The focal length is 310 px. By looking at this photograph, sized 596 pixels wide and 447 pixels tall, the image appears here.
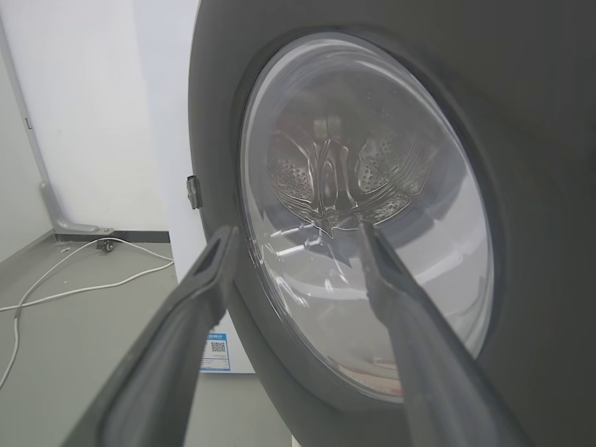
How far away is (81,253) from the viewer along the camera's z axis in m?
1.138

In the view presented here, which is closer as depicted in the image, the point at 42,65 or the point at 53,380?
the point at 53,380

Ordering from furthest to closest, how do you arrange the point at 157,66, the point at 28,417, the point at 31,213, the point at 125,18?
the point at 31,213 > the point at 125,18 > the point at 28,417 > the point at 157,66

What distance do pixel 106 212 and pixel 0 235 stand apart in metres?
0.311

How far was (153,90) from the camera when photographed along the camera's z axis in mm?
401

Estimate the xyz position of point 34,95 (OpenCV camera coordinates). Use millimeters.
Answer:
(-852, -414, 957)

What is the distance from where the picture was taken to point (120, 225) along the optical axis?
3.890 ft

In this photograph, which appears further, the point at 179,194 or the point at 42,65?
the point at 42,65

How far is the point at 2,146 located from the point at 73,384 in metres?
0.763

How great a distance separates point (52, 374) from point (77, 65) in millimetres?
868

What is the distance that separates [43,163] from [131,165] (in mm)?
315

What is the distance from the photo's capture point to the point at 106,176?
1.087m

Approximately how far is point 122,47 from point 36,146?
48.3 cm

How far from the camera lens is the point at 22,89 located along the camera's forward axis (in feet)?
3.106

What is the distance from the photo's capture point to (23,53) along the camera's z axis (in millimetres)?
896

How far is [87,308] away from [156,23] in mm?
834

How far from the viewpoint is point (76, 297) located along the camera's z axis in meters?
0.928

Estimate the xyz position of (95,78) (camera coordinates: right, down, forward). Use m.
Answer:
(-0.631, -0.451, 0.930)

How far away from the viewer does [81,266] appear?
1.075 meters

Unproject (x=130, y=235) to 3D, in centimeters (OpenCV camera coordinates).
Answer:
(-65.7, 4.8, 120.3)

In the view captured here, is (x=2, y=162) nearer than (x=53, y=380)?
No

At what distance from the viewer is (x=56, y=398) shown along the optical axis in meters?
0.638

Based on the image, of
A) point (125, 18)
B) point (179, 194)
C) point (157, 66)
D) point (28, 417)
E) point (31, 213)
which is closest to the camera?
point (157, 66)
